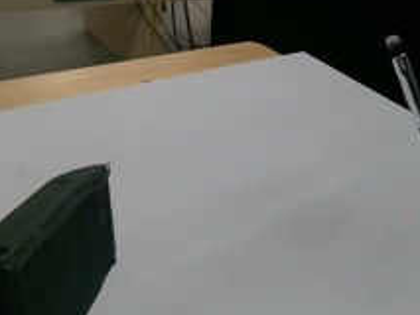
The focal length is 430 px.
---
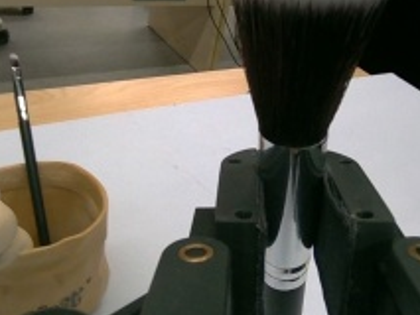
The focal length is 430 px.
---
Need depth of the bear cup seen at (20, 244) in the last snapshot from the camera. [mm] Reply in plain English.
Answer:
The distance between the camera and the bear cup seen at (20, 244) in the last snapshot comes out to 201 mm.
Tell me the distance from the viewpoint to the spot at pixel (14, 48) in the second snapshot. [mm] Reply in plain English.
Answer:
Looking through the camera, the spot at pixel (14, 48) in the second snapshot is about 1781 mm away.
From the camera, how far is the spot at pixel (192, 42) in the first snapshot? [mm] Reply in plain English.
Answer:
The spot at pixel (192, 42) in the first snapshot sits 1948 mm from the camera.
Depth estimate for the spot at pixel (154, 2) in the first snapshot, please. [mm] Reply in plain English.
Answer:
The camera is separated from the spot at pixel (154, 2) in the first snapshot by 1664 mm.
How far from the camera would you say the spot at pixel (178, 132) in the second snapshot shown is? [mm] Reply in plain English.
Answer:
Measured from the camera, the spot at pixel (178, 132) in the second snapshot shown is 438 mm away.
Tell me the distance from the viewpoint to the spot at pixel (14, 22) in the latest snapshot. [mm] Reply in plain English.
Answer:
The spot at pixel (14, 22) in the latest snapshot lies at roughly 1963 mm from the camera.
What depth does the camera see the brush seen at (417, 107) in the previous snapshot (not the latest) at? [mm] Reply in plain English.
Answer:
Along the camera's viewing axis, the brush seen at (417, 107) in the previous snapshot (not the latest) is 156 mm out.
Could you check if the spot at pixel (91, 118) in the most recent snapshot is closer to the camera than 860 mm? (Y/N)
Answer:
Y
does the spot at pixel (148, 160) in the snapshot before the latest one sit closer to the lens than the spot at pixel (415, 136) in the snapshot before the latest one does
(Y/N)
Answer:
Y
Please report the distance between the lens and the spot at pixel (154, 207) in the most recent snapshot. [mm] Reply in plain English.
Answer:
The depth of the spot at pixel (154, 207) in the most recent snapshot is 349 mm.
